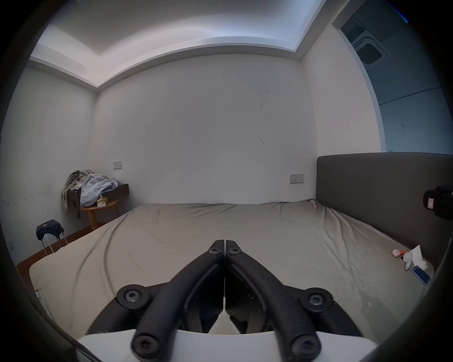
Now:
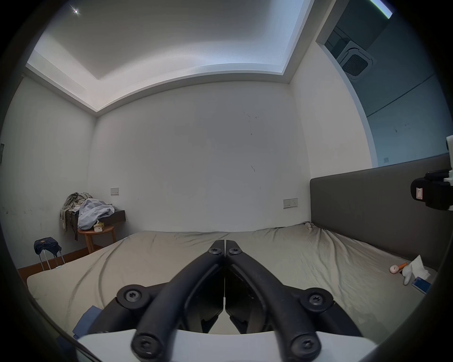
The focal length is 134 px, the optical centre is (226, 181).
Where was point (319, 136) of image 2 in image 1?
[329, 115]
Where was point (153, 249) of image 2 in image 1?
[159, 221]
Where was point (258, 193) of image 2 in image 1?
[266, 166]
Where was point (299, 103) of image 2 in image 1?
[311, 81]
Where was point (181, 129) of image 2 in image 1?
[188, 99]
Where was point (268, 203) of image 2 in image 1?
[275, 177]
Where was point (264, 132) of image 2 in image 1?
[274, 106]
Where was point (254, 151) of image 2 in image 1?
[263, 123]
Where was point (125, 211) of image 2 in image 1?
[128, 184]
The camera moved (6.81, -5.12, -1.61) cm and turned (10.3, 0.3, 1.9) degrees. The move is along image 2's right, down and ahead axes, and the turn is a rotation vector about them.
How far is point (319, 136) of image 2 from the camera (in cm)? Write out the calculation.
In image 1: (329, 115)
Lens distortion: too large to triangulate
Depth by eye ≈ 111.3 cm
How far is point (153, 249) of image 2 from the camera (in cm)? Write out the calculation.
In image 1: (159, 221)
Lens distortion: too large to triangulate
Depth by eye ≈ 87.2 cm
